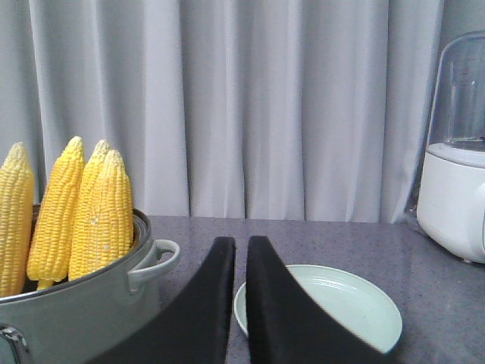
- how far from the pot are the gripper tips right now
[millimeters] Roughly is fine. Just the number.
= 261
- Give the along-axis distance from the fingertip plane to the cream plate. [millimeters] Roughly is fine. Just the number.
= 307
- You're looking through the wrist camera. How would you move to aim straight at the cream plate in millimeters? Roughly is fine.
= right 146, then down 268
